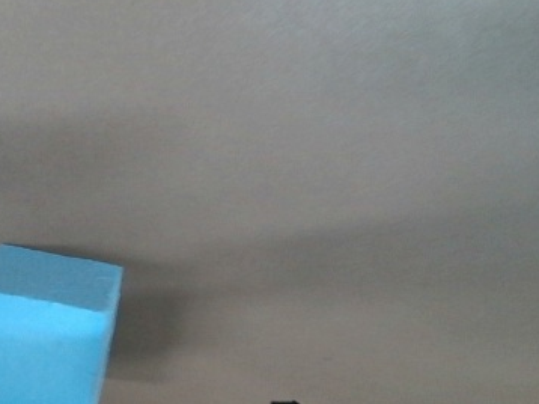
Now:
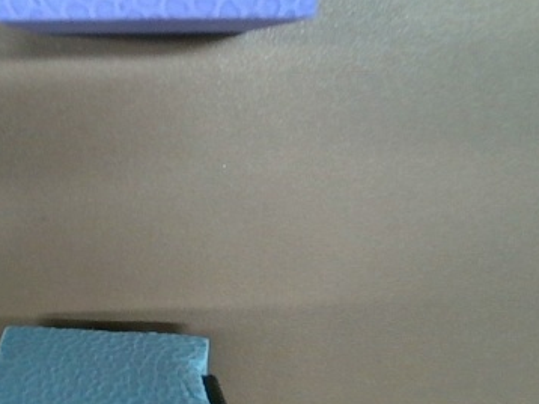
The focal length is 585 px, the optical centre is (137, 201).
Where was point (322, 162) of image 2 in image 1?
out of view
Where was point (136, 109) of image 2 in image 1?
out of view
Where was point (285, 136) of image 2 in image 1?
out of view
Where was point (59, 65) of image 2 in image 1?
out of view
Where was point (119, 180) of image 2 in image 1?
out of view
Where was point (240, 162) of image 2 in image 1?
out of view
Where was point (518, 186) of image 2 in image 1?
out of view
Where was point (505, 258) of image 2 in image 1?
out of view
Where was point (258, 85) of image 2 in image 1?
out of view
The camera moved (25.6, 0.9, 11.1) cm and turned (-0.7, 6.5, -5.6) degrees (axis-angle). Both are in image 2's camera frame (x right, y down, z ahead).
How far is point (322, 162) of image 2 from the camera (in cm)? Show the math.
Same point in image 1: out of view, so can't triangulate
Estimated depth ≈ 16.7 cm
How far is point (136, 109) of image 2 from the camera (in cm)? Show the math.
Same point in image 1: out of view, so can't triangulate
Estimated depth ≈ 16.2 cm
